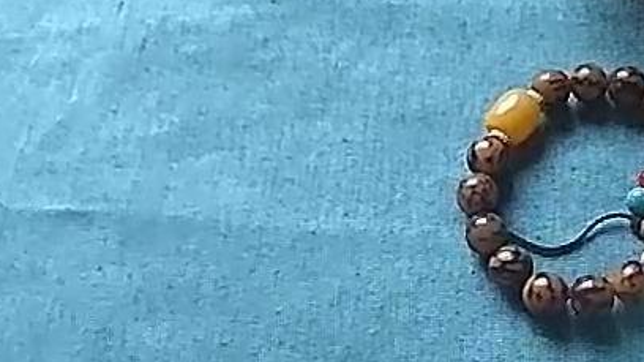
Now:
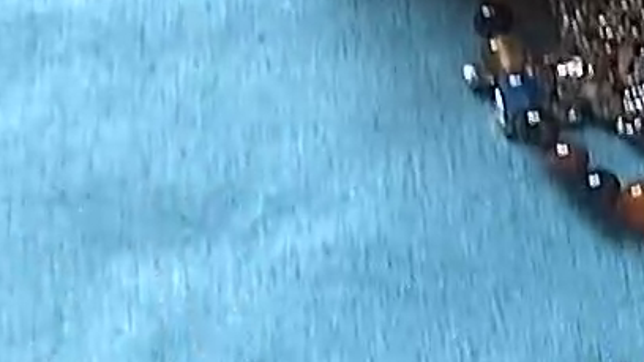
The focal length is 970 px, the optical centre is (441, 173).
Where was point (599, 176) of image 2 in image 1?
out of view
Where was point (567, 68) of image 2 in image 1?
out of view
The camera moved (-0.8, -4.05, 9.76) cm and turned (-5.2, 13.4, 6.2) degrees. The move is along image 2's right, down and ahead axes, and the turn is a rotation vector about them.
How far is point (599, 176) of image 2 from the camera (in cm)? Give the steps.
Match in image 1: out of view, so can't triangulate
Estimated depth ≈ 17.5 cm
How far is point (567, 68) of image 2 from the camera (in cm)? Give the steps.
Match in image 1: out of view, so can't triangulate
Estimated depth ≈ 18.6 cm
